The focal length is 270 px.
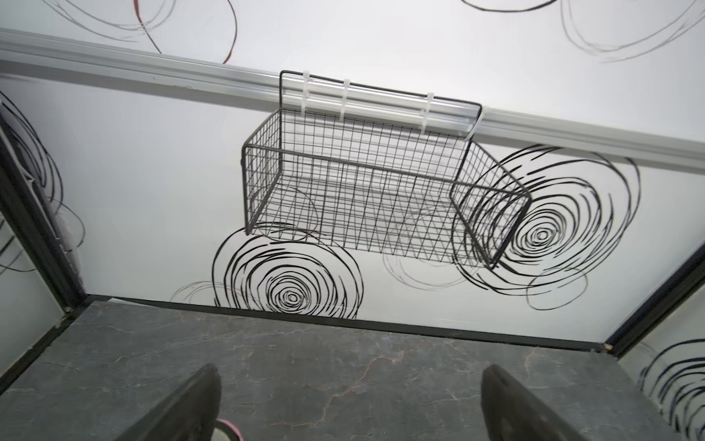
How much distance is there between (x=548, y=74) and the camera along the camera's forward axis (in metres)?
0.362

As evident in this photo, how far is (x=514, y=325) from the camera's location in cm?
61.7

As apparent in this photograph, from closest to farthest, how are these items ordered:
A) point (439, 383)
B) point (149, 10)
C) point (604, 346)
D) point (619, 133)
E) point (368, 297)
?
1. point (149, 10)
2. point (619, 133)
3. point (439, 383)
4. point (368, 297)
5. point (604, 346)

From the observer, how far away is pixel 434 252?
1.731 feet

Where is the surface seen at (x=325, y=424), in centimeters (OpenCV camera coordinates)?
(-4.2, 29.7, 41.7)

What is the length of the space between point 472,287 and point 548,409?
54.3 centimetres

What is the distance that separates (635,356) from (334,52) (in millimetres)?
870

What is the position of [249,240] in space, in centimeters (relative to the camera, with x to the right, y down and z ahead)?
(-19.9, 3.7, 51.9)

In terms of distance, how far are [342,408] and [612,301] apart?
23.96 inches

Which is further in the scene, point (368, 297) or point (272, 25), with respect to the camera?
point (368, 297)

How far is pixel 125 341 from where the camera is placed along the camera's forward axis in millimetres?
474

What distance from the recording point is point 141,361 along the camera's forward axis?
45.1 cm

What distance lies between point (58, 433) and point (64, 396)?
51 millimetres

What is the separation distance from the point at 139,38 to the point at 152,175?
0.629 feet

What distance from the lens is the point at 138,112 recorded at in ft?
1.313

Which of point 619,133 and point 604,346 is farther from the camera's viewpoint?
point 604,346

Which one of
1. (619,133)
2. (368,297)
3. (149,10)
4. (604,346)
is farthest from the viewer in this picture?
(604,346)

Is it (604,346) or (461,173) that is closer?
(461,173)

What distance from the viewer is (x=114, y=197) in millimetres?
474

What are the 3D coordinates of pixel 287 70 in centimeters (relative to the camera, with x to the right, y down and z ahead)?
(-8.0, -17.1, 32.9)

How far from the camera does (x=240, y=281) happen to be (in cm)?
56.1

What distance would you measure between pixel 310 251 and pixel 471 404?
0.388 meters

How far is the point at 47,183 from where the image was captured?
1.513 feet
